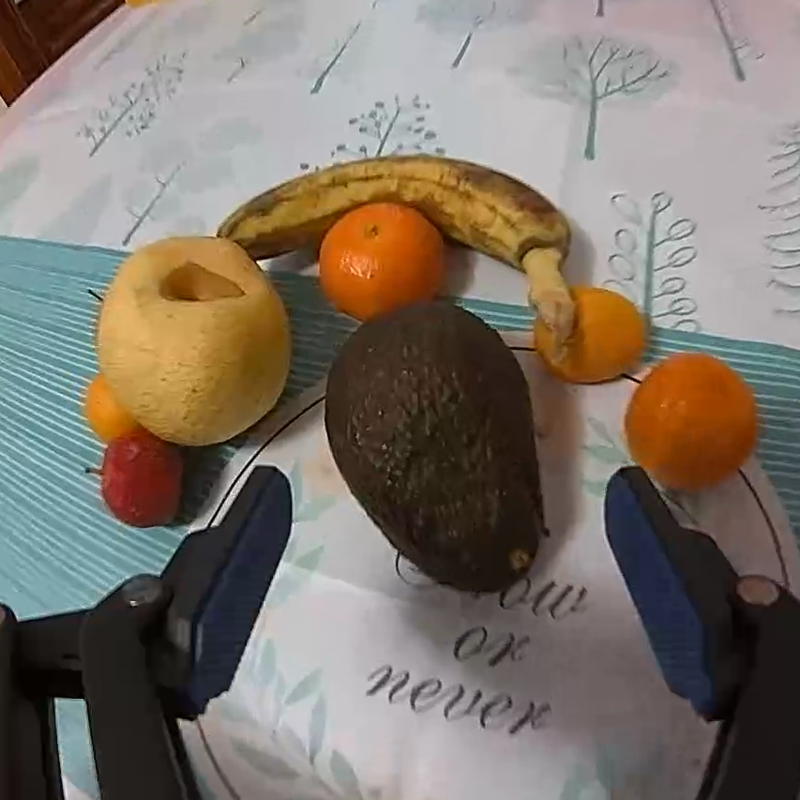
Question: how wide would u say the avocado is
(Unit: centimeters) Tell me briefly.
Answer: Best guess: 5.1 centimeters.

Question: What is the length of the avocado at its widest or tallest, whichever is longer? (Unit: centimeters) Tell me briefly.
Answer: close to 7.4 centimeters

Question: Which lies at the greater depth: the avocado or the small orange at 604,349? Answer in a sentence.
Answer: The small orange lies farther out.

